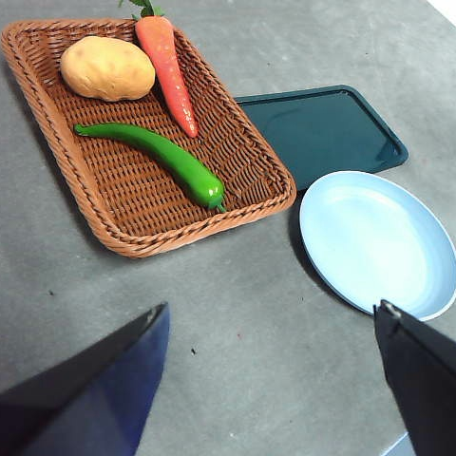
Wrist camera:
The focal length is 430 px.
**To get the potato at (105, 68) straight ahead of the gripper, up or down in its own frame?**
up

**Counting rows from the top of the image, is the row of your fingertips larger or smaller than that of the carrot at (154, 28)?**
larger

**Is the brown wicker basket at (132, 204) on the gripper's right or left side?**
left

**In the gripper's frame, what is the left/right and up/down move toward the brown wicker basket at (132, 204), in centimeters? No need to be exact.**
13 cm to the left, 5 cm down

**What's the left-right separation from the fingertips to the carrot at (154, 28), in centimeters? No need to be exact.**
13 cm to the left

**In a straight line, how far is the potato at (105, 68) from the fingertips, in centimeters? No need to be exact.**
39 cm

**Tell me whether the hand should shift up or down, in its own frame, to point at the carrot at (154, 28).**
up

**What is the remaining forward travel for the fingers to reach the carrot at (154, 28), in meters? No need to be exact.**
0.41 m

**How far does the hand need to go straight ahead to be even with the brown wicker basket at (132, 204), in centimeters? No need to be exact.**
28 cm

